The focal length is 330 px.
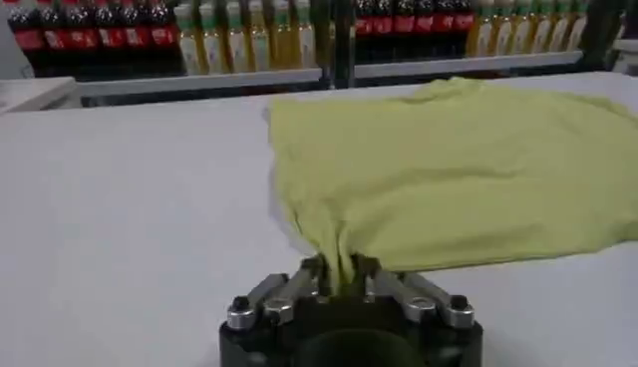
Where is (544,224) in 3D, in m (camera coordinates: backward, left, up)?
(-0.247, -0.170, -0.028)

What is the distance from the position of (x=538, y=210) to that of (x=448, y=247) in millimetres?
90

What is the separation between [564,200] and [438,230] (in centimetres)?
11.7

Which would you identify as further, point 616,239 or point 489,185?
point 489,185

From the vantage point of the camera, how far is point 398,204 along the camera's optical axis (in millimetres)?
272

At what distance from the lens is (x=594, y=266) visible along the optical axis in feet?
0.721

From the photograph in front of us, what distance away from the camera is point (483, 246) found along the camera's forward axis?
23.4 cm

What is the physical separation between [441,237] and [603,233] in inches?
4.70

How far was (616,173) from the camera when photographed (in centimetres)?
29.8

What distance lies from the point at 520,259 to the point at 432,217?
2.59 inches

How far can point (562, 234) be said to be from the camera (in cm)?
23.9

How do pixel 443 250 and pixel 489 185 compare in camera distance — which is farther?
pixel 489 185

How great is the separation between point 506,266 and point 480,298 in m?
0.038

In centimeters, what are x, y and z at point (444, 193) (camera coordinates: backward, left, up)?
(-28.3, -10.7, -0.5)

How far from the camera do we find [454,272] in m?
0.220

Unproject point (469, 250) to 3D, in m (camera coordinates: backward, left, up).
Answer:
(-0.231, -0.105, -0.044)

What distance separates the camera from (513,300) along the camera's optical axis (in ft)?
0.657

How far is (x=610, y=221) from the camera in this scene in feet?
0.808

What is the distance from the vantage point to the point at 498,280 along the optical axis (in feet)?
0.698

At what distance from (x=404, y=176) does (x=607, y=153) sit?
214 mm
